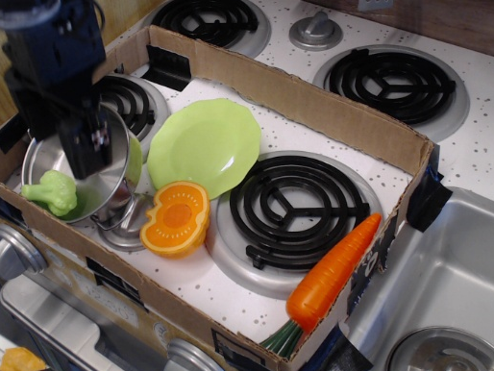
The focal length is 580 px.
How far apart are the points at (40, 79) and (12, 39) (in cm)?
2.7
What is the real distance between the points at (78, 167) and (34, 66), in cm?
6.7
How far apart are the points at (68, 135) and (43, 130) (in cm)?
7.8
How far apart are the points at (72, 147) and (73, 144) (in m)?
0.003
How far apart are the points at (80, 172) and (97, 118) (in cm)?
4.0
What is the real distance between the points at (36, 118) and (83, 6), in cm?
10.1
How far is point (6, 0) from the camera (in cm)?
30.9
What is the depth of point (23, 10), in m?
0.313
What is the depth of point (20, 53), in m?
0.335
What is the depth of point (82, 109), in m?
0.326
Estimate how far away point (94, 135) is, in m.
0.338
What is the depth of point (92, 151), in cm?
37.0
